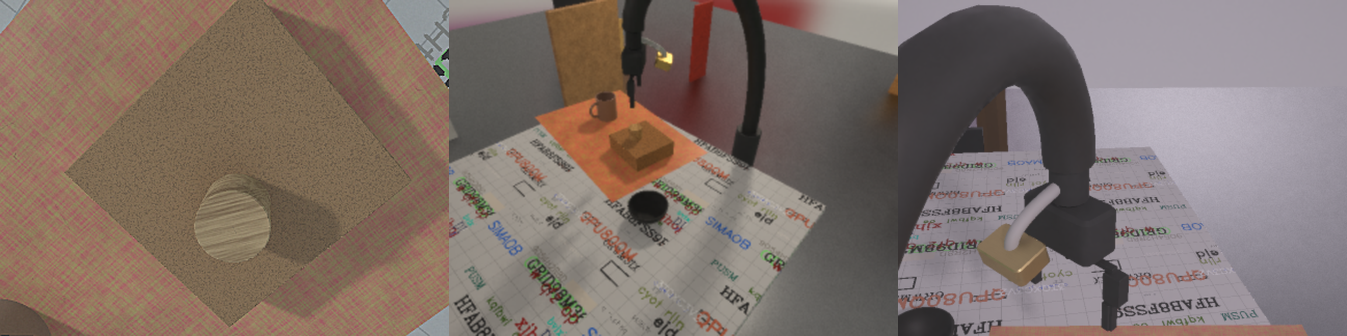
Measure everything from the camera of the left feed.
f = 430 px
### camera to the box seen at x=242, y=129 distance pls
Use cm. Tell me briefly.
The range from the camera to the box seen at x=242, y=129 is 25.2 centimetres.

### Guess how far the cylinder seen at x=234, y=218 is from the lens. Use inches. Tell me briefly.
The z-distance from the camera to the cylinder seen at x=234, y=218 is 8.8 inches.

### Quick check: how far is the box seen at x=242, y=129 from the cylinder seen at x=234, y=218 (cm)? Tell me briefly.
Between the box seen at x=242, y=129 and the cylinder seen at x=234, y=218, the distance is 5.7 centimetres.

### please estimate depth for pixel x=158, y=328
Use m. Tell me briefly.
Relative to the camera, pixel x=158, y=328 sits at a depth of 0.350 metres.

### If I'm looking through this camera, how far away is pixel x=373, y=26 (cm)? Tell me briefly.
The z-distance from the camera to pixel x=373, y=26 is 28.1 centimetres.

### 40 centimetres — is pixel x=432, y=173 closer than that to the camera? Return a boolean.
True

